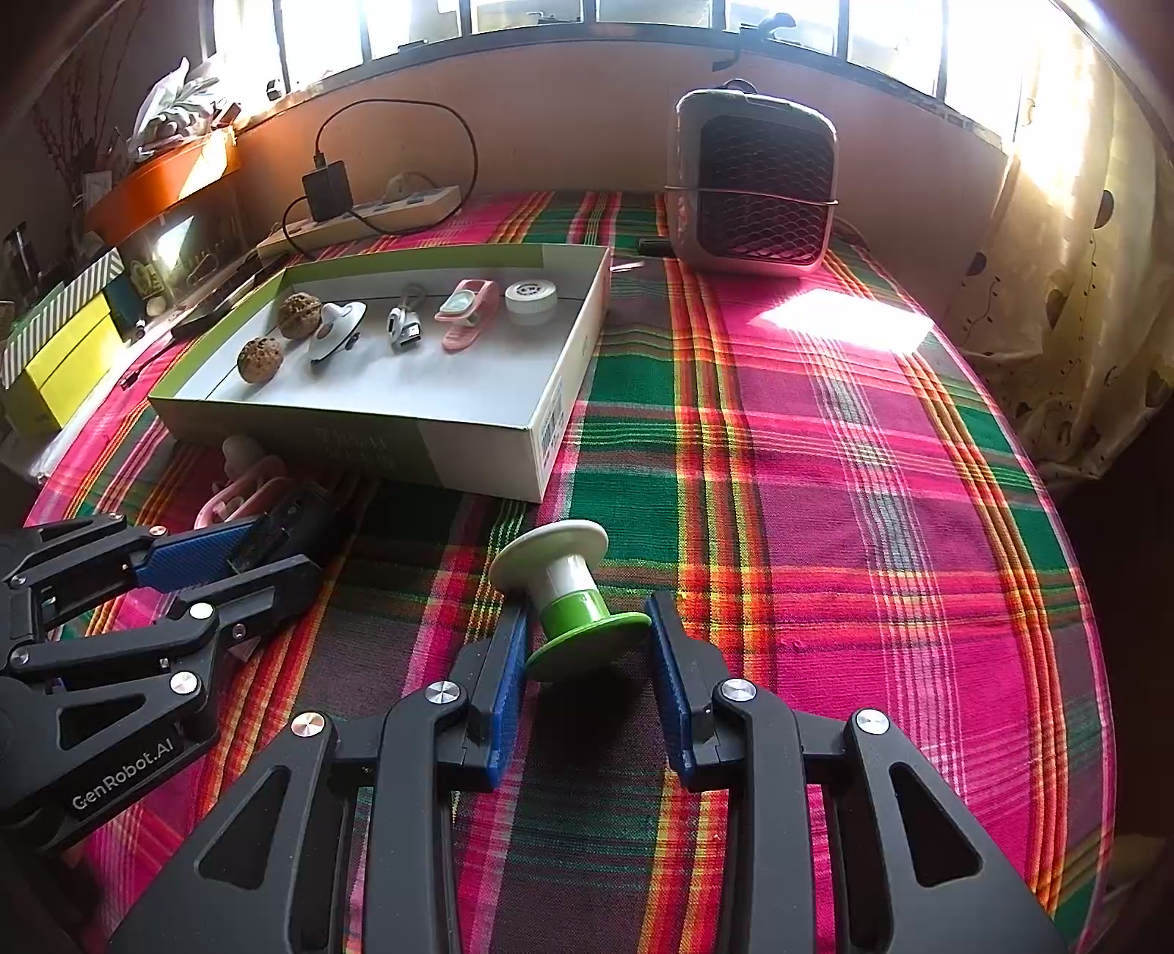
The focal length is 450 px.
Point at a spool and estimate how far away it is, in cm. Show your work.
Location: (548, 561)
Opposite edges: (542, 526), (596, 668)
Apparent size = √((596 − 542)² + (668 − 526)²) = 152 px
True size ≈ 3.9 cm
Distance = focal length × true size ÷ apparent size = 450 × 3.9 ÷ 152 = 11.5 cm
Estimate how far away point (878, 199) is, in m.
0.37
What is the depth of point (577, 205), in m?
0.40
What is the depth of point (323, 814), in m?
0.05
